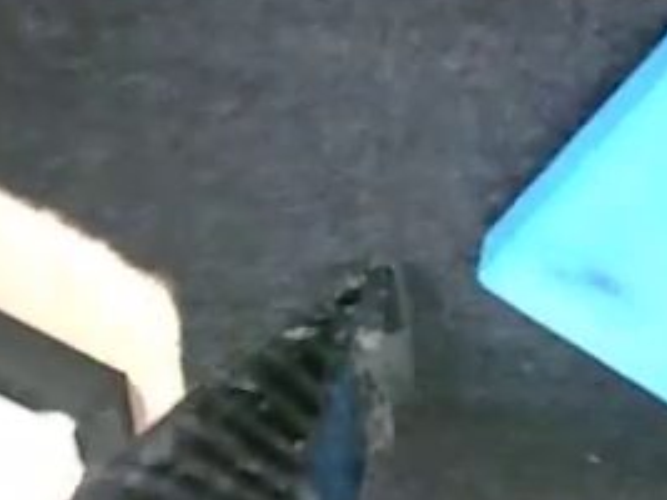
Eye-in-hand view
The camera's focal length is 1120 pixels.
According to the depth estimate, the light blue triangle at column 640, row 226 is 11 centimeters from the camera.
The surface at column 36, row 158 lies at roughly 13 centimeters from the camera.
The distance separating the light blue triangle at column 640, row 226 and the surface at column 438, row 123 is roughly 2 centimeters.
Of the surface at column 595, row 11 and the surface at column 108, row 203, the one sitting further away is the surface at column 108, row 203.
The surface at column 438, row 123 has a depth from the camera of 11 centimeters.
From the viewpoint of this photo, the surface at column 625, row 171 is 10 centimeters away.
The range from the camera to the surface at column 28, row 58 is 12 centimeters.
